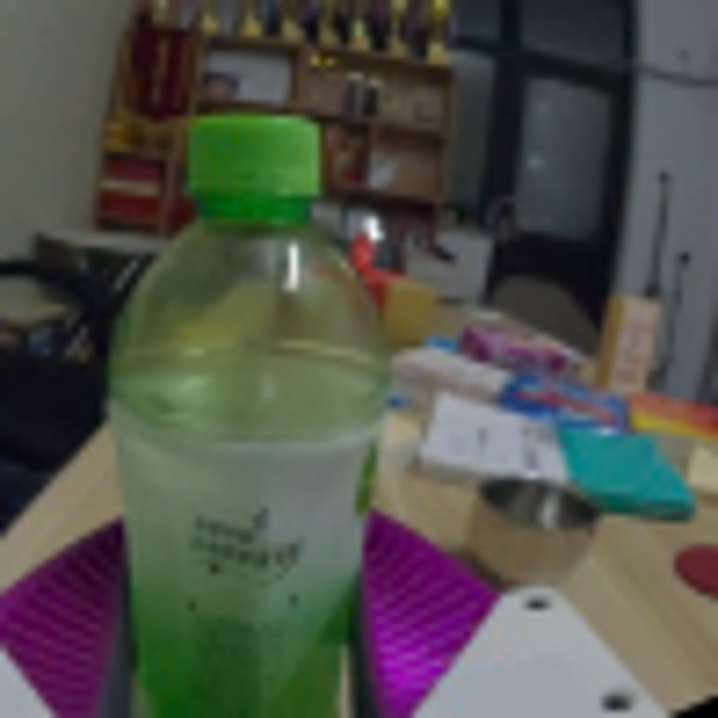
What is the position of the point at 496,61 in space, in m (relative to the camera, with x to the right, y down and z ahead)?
(0.875, -1.700, 3.393)

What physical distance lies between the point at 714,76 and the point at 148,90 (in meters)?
3.702

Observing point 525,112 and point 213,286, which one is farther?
point 525,112

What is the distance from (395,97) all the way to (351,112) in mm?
266

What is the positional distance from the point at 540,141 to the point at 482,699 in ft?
12.580

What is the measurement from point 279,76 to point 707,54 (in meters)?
2.966

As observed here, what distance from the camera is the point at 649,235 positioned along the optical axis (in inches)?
145.19

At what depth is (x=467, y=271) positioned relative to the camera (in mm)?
3540

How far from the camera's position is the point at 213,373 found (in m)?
0.093

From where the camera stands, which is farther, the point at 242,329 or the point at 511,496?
the point at 511,496

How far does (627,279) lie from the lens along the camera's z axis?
146.61 inches

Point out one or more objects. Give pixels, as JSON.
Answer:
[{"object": "clear plastic bottle", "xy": [242, 475]}]

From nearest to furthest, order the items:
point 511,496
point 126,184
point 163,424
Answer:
point 163,424 < point 511,496 < point 126,184

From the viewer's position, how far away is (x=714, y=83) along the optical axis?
3535mm

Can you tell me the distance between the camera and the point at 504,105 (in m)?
3.452

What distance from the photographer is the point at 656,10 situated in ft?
11.150

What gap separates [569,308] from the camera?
373.1cm

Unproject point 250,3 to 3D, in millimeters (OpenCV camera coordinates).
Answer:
(-548, -1952, 3072)
